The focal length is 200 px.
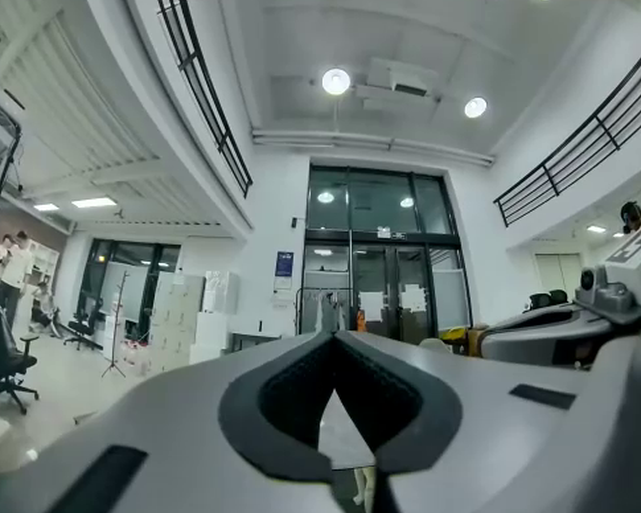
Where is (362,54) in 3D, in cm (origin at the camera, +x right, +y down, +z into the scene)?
(78.0, -393.7, 272.9)

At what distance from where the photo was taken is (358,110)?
3.924m

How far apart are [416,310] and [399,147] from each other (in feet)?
11.946

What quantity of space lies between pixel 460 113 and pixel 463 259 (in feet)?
11.955

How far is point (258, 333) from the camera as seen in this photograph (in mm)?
3137

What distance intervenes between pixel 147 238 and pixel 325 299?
410.5 cm

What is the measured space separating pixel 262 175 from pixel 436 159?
4304 millimetres

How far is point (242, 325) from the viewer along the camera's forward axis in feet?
10.547

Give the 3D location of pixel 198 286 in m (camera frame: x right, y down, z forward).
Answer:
(-1.934, 0.500, 2.951)

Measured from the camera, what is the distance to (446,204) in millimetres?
4269

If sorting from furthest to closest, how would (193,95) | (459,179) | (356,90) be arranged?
(459,179) > (356,90) > (193,95)

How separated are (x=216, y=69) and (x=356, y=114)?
3.213 metres

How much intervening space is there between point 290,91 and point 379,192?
3174 millimetres

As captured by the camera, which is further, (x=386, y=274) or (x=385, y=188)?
(x=385, y=188)

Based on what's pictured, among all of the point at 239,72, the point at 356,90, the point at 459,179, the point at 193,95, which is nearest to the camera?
the point at 193,95

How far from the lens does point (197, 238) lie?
362.5 cm

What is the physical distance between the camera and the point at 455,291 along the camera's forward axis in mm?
3667

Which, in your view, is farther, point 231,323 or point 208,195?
point 231,323

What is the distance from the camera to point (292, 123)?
4.355 meters

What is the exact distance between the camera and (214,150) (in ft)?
6.507

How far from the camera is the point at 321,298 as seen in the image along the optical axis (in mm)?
3295

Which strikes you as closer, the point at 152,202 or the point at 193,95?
the point at 193,95

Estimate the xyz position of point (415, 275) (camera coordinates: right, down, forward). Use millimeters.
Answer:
(1900, 412, 3760)
